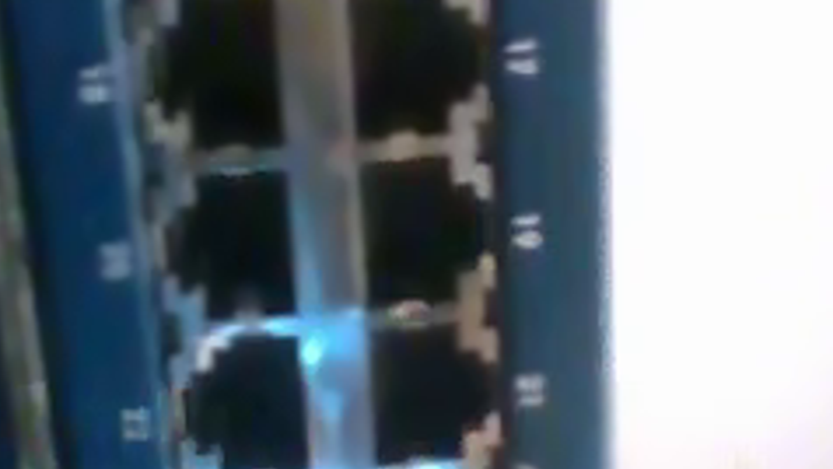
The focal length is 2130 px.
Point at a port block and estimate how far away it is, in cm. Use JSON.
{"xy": [309, 85], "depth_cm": 16.0}
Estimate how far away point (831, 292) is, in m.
4.688
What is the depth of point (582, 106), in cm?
16.3
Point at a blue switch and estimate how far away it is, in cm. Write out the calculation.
Position in the image: (26, 12)
Opposite edges: (37, 284), (603, 213)
Apparent size = sqrt((603 - 37)^2 + (284 - 213)^2) = 570 px
True size ≈ 4.4 cm
Depth = focal length * true size / apparent size = 2130 * 4.4 / 570 = 16.4 cm
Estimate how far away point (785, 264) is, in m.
4.614
